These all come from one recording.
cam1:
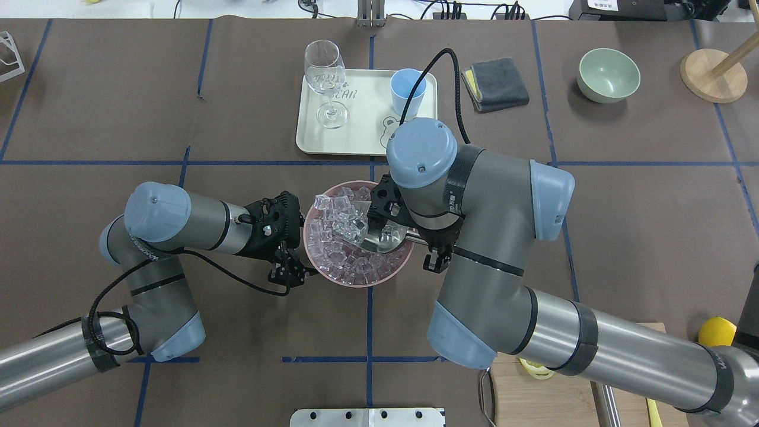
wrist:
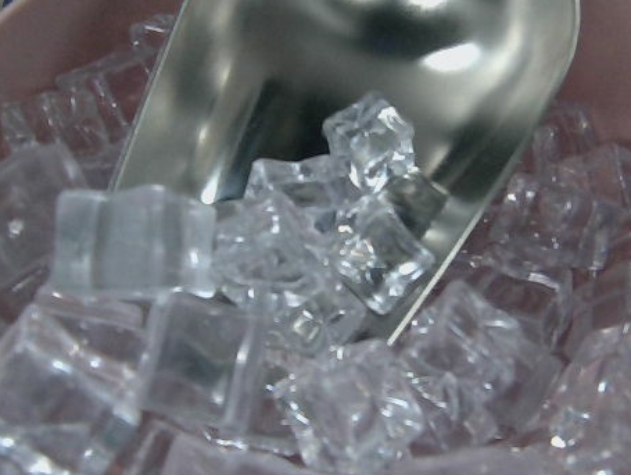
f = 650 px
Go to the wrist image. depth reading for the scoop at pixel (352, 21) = 20.3 cm
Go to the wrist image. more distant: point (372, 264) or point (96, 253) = point (372, 264)
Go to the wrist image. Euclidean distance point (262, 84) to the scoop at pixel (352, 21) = 3.5 cm
